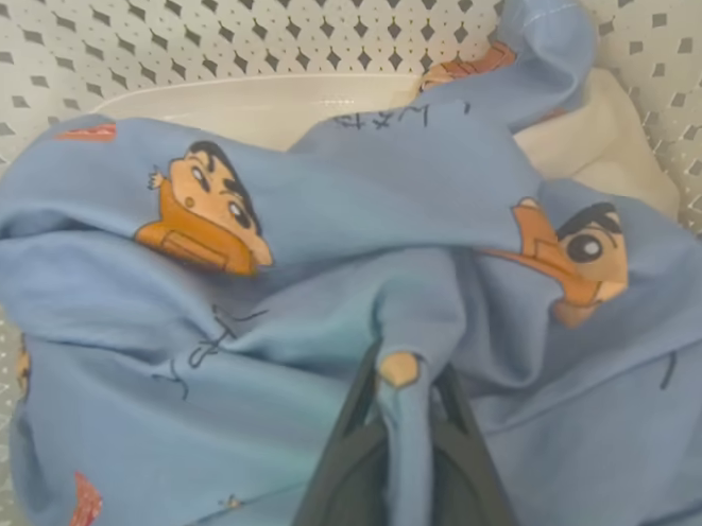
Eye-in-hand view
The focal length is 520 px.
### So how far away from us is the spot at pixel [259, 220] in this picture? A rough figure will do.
12 cm

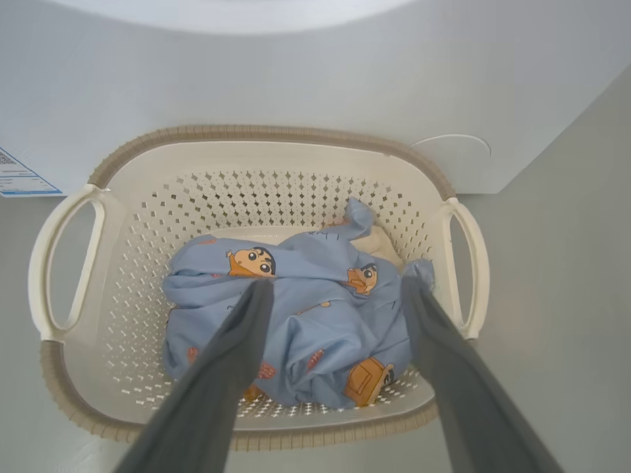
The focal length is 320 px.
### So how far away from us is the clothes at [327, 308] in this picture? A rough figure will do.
25 cm

